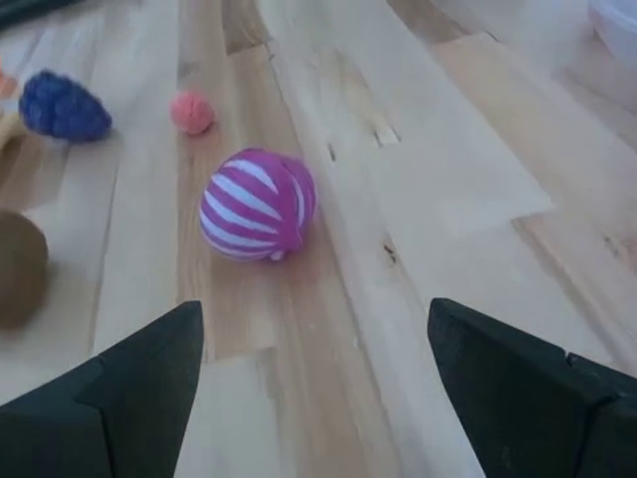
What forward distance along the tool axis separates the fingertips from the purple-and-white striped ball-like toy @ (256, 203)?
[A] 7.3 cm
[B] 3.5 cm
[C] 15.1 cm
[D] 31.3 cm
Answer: [A] 7.3 cm
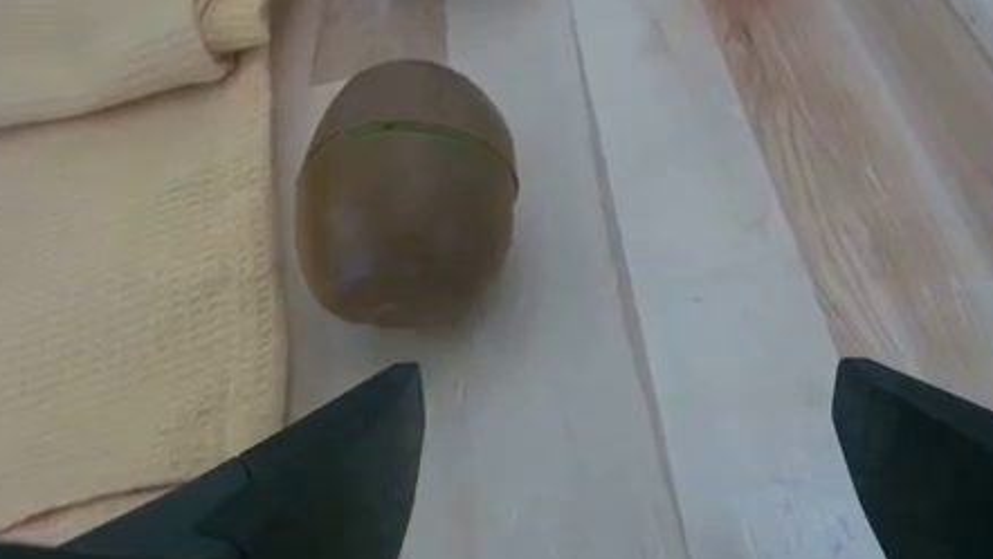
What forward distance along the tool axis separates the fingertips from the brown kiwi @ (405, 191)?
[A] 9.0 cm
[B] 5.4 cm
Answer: [B] 5.4 cm
